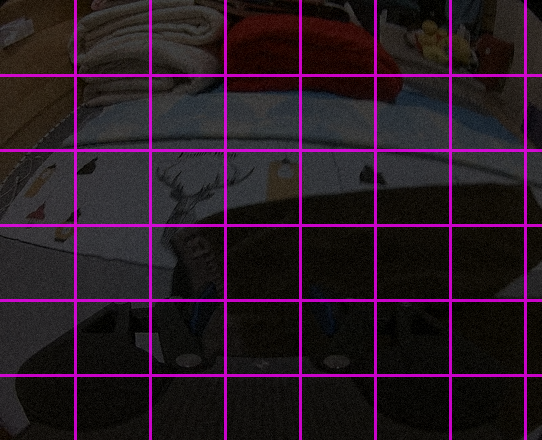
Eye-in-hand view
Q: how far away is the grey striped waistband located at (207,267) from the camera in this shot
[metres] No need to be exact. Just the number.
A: 0.29
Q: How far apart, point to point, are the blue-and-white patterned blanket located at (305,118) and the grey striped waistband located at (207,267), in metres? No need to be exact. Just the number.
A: 0.46
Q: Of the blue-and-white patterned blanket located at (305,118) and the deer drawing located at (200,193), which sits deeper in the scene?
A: blue-and-white patterned blanket
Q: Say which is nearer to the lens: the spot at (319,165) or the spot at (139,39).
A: spot at (319,165)
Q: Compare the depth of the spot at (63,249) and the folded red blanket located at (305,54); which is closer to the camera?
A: spot at (63,249)
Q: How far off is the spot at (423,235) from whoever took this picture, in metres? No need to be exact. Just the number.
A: 0.34
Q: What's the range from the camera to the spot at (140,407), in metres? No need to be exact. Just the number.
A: 0.04
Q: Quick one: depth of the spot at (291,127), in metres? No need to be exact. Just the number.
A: 0.54
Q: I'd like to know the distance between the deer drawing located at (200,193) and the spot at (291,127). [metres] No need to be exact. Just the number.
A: 0.27
